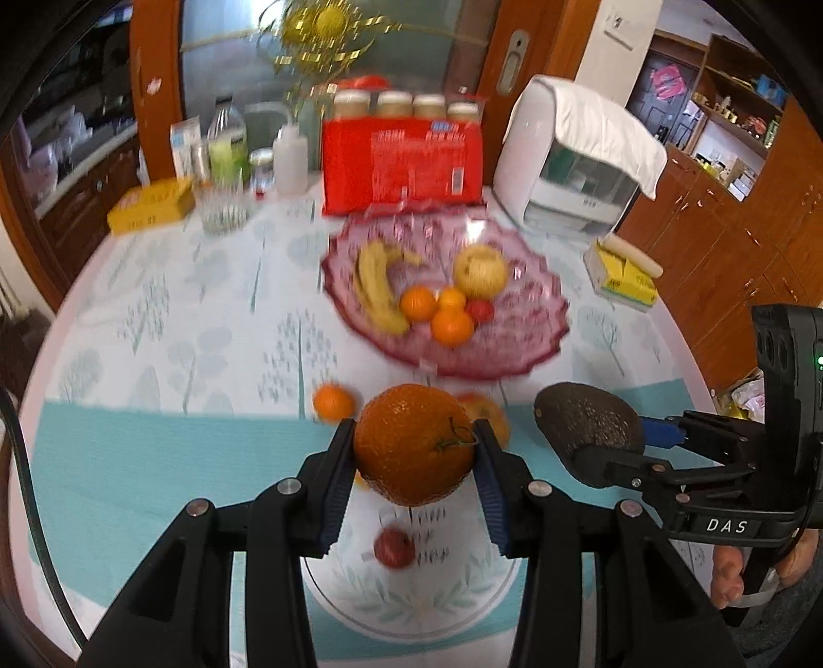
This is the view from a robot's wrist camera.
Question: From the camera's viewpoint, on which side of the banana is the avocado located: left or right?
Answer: right

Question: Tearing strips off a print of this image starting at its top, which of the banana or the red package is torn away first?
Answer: the red package

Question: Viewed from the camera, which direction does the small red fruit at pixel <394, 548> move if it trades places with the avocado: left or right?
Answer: right

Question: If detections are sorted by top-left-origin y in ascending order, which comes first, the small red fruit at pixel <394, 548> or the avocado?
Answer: the avocado

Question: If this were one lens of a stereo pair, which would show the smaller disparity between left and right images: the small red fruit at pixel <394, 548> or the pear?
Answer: the pear

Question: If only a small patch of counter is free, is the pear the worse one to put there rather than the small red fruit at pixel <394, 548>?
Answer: yes

